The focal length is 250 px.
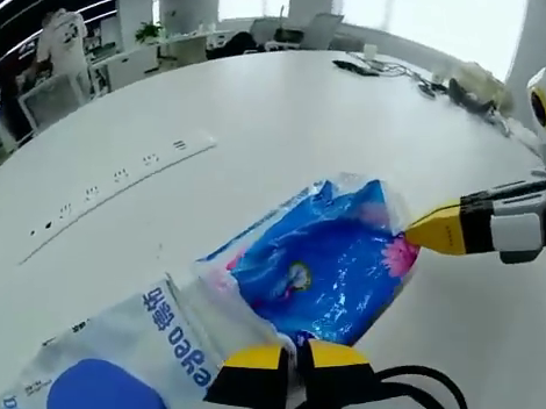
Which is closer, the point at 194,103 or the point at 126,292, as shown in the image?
the point at 126,292

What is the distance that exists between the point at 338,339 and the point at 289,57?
2.988ft

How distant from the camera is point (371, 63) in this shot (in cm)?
83.6

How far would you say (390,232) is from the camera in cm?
16.7

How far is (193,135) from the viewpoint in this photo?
1.047 feet

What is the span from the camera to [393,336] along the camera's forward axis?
0.432ft

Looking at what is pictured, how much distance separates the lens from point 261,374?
0.243ft

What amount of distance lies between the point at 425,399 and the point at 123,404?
0.181 m

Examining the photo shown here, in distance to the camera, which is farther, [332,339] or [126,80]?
[126,80]

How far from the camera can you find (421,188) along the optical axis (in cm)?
24.8

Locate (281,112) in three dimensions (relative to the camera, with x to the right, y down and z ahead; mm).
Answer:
(12, -149, 376)

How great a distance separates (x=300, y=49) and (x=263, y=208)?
2.034 meters

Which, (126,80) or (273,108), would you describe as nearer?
(273,108)

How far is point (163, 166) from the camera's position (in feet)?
0.875

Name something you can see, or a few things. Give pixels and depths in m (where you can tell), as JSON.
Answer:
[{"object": "white power strip", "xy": [120, 180], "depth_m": 0.252}, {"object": "white table", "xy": [241, 126], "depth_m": 0.336}, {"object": "blue plastic bag", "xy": [316, 265], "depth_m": 0.145}, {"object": "black cable coil", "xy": [426, 387]}, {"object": "blue disc", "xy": [113, 399], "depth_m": 0.087}]

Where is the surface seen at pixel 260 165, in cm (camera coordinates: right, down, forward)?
(-1.3, -4.2, 26.4)

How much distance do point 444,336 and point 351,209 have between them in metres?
0.119

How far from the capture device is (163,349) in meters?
0.114
